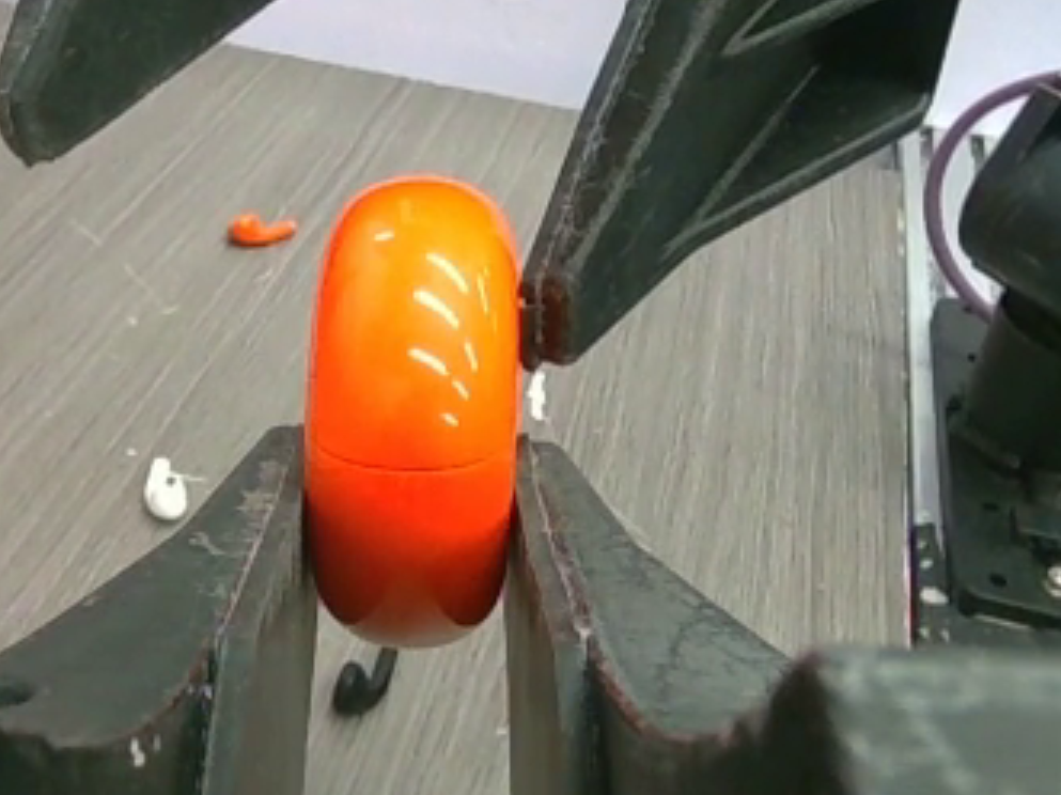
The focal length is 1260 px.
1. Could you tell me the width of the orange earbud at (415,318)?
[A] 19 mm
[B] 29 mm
[A] 19 mm
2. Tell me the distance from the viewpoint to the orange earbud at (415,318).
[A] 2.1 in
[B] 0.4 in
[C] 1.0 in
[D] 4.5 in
[D] 4.5 in
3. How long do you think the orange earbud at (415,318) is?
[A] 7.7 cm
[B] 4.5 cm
[B] 4.5 cm
